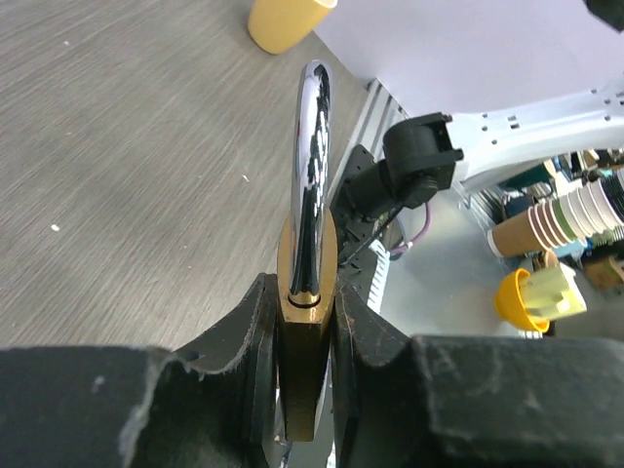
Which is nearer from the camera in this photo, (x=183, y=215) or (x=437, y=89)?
(x=183, y=215)

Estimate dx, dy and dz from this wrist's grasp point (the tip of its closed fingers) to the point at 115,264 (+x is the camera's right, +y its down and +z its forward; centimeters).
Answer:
(-14.7, 0.4, 13.9)

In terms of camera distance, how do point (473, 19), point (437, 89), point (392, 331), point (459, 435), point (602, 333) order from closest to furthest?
point (459, 435)
point (392, 331)
point (473, 19)
point (437, 89)
point (602, 333)

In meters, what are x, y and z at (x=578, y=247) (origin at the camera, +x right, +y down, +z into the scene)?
(0.545, 0.023, 0.777)

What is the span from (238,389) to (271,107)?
45.7cm

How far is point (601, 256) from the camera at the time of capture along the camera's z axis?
13.357ft

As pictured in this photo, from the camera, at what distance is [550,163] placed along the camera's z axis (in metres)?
0.891

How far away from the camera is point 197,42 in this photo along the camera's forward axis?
434mm

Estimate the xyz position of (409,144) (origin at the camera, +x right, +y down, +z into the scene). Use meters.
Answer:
(0.104, -0.099, 0.414)

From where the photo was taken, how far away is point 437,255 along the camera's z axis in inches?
24.38

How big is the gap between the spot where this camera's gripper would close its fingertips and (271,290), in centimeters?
2.7

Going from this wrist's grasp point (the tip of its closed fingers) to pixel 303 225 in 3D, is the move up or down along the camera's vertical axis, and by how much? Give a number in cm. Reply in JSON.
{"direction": "up", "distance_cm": 2.1}

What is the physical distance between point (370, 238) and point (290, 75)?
0.838 feet

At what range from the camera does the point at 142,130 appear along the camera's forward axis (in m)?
0.347

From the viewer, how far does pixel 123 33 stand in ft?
1.218

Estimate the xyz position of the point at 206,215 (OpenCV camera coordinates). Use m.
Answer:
(-0.100, -0.019, 0.359)

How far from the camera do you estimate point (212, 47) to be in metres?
0.448

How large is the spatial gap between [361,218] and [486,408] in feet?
1.526

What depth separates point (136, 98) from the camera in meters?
0.353

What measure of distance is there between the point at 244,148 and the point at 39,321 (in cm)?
25.6

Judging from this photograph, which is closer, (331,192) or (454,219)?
(331,192)

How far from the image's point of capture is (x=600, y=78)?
1.931 feet

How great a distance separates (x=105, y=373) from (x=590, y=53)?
2.450 ft

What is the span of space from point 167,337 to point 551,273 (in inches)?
23.76

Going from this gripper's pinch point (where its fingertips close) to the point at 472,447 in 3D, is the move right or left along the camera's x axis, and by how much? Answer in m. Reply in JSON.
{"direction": "right", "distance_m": 0.016}

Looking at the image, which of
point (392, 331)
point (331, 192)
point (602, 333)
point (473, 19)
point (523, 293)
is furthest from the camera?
point (602, 333)
